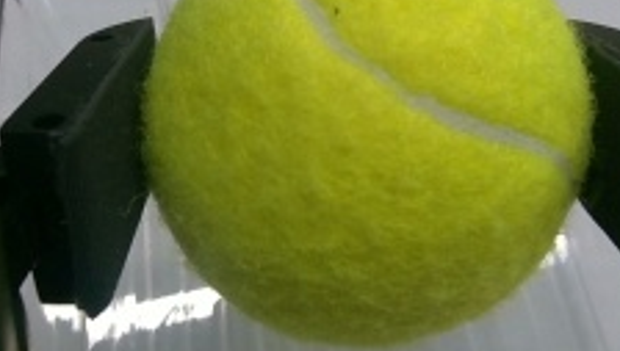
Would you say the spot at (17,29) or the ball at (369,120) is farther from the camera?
The spot at (17,29), it's more distant.
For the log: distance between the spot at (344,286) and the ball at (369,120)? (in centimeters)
The distance is about 2.3 centimeters.
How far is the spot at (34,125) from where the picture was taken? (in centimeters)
The camera is 7.7 centimeters from the spot at (34,125).
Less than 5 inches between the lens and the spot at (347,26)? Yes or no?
Yes.
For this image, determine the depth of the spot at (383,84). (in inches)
2.9 inches from the camera.
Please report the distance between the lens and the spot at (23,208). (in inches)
Maybe 3.1 inches.
